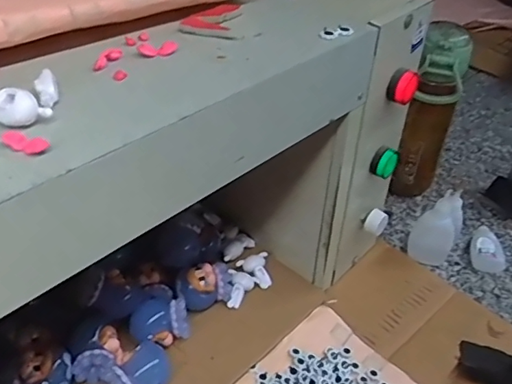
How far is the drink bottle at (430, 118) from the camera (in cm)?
63.8
